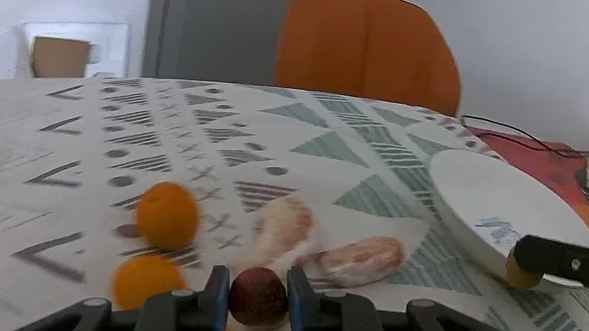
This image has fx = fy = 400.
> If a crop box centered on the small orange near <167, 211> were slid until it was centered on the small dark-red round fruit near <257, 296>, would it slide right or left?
Right
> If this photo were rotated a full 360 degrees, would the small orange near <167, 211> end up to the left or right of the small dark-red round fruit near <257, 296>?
Left
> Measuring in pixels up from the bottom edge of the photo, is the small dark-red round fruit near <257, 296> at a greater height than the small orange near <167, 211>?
No
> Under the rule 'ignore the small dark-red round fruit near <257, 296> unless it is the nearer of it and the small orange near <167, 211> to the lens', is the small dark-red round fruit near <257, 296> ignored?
No
